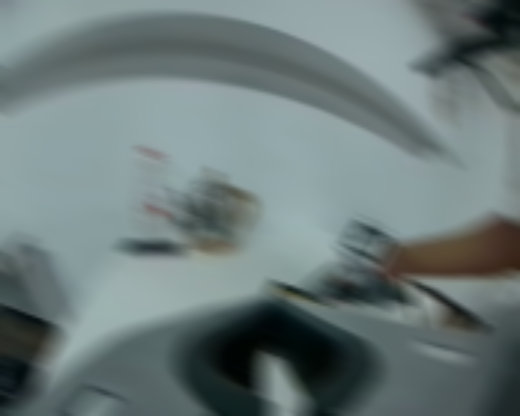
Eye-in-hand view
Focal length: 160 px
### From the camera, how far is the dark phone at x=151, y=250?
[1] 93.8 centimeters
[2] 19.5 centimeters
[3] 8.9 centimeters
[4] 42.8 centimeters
[4]

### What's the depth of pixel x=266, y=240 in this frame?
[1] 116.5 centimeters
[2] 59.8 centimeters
[2]

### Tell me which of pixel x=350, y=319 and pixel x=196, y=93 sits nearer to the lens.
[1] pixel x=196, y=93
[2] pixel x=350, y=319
[2]

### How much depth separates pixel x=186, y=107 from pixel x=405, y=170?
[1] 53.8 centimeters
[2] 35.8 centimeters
[2]

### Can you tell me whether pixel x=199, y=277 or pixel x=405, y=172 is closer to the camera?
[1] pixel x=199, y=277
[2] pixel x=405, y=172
[1]

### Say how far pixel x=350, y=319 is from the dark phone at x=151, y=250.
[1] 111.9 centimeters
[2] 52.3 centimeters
[2]

